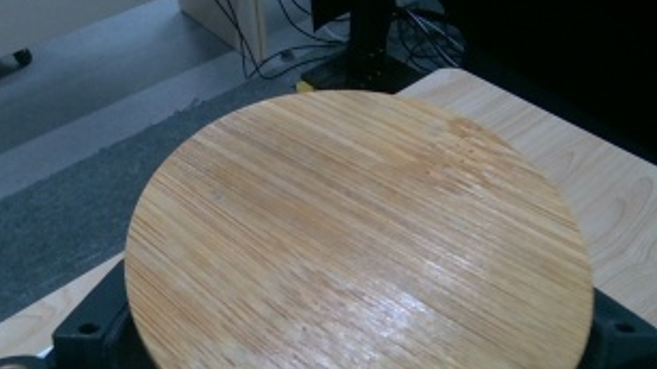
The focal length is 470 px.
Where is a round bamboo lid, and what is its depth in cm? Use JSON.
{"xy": [359, 273], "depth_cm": 6.9}
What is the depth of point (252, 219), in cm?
7.5
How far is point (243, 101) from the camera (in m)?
1.515
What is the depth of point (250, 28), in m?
1.550
